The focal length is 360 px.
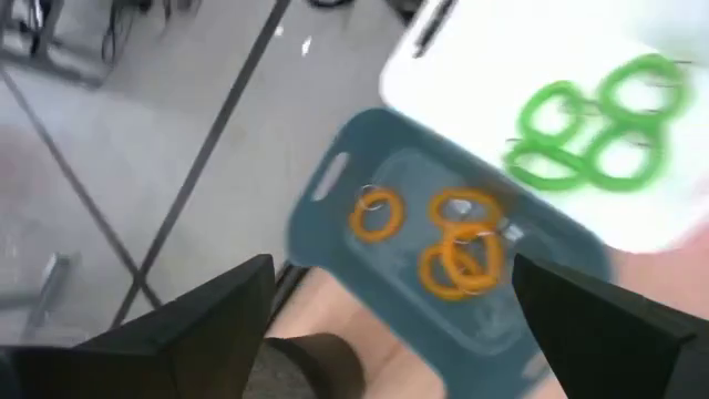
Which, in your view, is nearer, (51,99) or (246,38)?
(246,38)

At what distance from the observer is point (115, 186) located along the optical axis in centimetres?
192.5

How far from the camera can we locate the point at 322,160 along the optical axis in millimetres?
274

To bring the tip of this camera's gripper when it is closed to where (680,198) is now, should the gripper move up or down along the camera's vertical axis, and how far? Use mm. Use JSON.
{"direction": "up", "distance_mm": 22}

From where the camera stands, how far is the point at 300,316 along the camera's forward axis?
0.368 m

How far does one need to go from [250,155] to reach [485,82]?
129.5 cm

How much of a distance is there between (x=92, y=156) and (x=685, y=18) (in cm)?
252.3

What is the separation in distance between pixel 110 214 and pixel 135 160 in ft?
1.169

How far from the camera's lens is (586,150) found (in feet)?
0.830

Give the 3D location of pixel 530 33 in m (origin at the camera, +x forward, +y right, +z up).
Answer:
(0.276, 0.134, 0.131)

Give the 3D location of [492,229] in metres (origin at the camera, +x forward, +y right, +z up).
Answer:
(0.281, 0.106, -0.021)

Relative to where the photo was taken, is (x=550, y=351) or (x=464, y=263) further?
(x=464, y=263)

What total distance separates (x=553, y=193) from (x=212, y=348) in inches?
10.21

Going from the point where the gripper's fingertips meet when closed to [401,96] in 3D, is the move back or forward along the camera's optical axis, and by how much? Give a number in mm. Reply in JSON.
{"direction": "forward", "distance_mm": 139}

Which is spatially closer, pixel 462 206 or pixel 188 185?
pixel 462 206

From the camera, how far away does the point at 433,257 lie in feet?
0.999

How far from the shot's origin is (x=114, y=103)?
6.460 ft

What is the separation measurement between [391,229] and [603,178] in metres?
0.163

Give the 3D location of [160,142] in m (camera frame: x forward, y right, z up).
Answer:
(1.758, -0.972, 0.300)

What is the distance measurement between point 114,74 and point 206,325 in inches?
96.08

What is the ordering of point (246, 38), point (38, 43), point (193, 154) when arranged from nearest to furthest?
1. point (246, 38)
2. point (193, 154)
3. point (38, 43)

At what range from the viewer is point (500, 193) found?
267mm

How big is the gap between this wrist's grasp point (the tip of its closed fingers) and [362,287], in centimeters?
19.0

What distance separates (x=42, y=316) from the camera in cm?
218.4

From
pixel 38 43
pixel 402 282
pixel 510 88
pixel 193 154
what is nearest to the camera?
pixel 510 88

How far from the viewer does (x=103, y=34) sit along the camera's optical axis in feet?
6.671

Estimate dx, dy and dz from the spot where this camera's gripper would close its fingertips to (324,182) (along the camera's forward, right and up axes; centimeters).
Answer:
(17.8, -3.7, 3.6)
